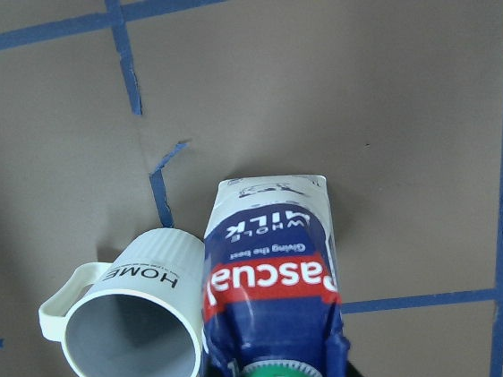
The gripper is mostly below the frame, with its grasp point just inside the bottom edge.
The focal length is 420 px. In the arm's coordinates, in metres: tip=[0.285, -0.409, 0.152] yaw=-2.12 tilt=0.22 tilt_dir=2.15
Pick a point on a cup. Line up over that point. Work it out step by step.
Cup: at (125, 317)
Spot straight below the gripper: (278, 227)
Error right in the picture ≈ -0.112 m
Error up in the picture ≈ -0.058 m
Picture right, in the arm's axes = (cos(yaw), sin(yaw)) = (cos(-2.12), sin(-2.12)) = (-0.522, -0.853)
Picture up, in the arm's axes = (-sin(yaw), cos(yaw)) = (0.853, -0.522)
Move = error right × picture right + error up × picture up = -0.112 × (-0.522, -0.853) + (-0.058) × (0.853, -0.522) = (0.009, 0.126) m
Target = tip + move = (0.285, -0.409) + (0.009, 0.126) = (0.294, -0.283) m
Distance to move = √(0.009² + 0.126²) = 0.126 m
Already lined up (within 0.02 m)? 0.126 ≥ 0.02, so no
